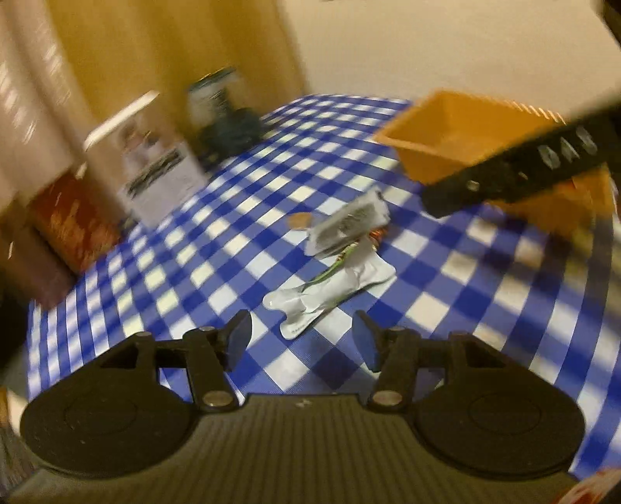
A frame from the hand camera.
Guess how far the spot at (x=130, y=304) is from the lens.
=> It's 32.5 cm away.
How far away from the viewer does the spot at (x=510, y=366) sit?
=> Looks like 6.1 cm.
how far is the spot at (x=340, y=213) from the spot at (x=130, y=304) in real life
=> Best guess: 28.7 cm.
